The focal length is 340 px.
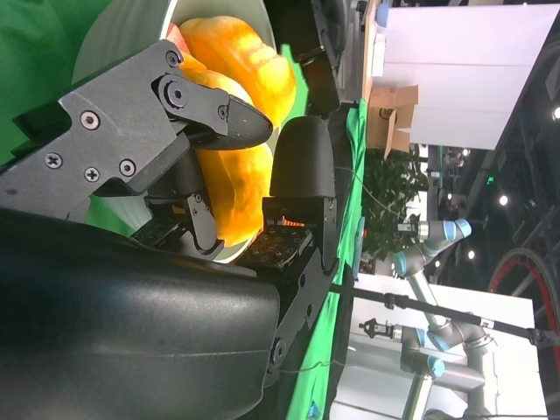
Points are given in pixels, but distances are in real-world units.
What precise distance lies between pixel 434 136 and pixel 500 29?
0.888 metres

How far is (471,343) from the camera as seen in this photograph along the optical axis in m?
1.565

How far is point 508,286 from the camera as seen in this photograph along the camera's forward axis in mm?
5137

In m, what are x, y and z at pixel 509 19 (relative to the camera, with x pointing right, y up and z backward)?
(1.248, 1.045, -1.861)

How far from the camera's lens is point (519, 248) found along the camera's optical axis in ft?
16.039

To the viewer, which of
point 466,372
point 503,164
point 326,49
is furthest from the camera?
point 503,164

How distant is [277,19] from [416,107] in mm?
2486

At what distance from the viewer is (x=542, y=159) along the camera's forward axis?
4.165 metres

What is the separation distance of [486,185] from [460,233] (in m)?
4.750

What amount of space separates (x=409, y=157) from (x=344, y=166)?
377.9 centimetres

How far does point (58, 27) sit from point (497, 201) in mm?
6108

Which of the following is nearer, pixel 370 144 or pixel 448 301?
pixel 448 301

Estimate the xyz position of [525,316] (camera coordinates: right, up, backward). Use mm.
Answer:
(1270, -563, -1769)

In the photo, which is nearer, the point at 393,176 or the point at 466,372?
the point at 466,372

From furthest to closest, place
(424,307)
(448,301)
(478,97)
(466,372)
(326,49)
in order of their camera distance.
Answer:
(478,97), (448,301), (466,372), (424,307), (326,49)

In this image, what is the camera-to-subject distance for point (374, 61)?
81.87 inches

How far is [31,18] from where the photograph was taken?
0.184 m

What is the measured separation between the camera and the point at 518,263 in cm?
492.2

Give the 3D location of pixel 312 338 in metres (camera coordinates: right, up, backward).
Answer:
(0.075, -0.331, -0.872)

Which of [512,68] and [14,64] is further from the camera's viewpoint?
[512,68]

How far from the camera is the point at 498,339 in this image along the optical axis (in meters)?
1.783

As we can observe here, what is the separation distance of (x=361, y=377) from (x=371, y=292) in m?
1.164

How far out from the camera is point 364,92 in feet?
6.660
